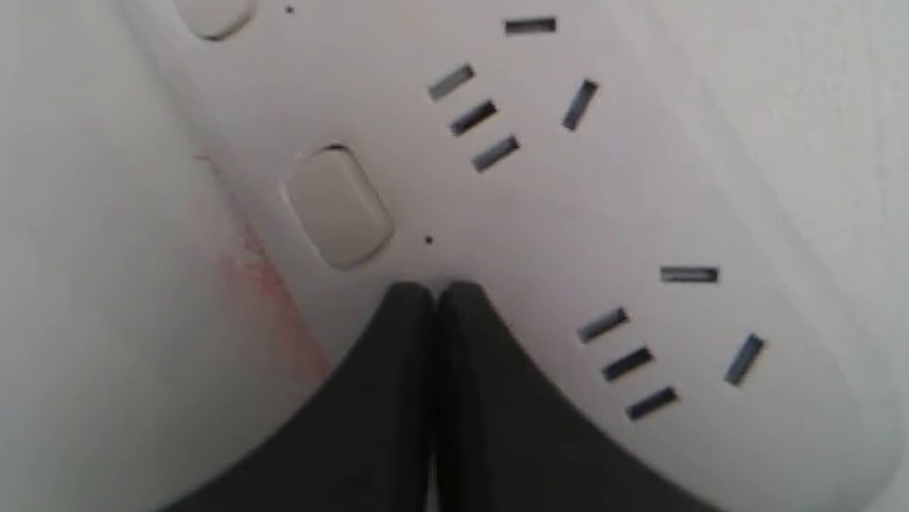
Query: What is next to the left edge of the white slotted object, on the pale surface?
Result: A reddish smudge
Query: What's the physical length of the switches located at x=335, y=206?
Result: 0.019m.
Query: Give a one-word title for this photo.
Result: Outlets
Query: distance between the switches located at x=335, y=206 and the power strip located at x=598, y=193?
Result: 0.041m.
Query: How far does the camera sit from the power strip located at x=598, y=193?
Result: 0.123m.
Query: Edge to edge, how wide is the switches located at x=335, y=206?
Result: 0.013m.
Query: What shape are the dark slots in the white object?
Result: Small, narrow rectangles
